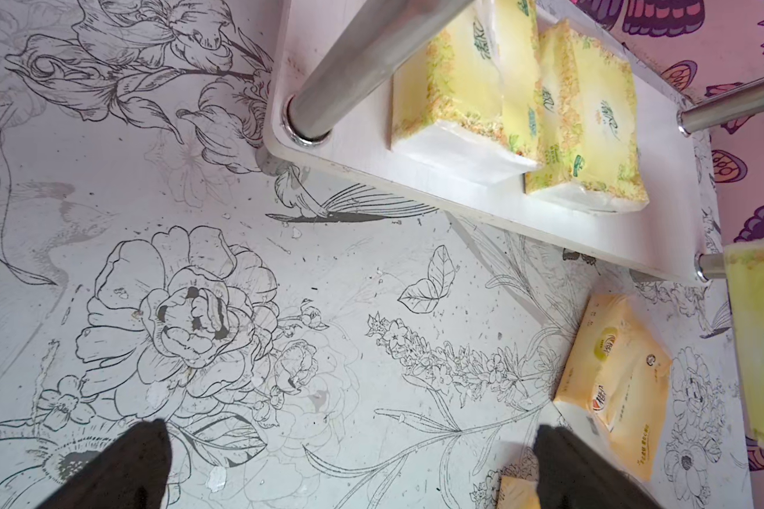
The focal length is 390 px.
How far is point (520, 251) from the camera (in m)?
0.376
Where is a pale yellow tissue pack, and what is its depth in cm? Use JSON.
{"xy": [586, 177], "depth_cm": 27.6}
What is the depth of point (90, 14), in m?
0.231
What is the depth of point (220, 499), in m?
0.219
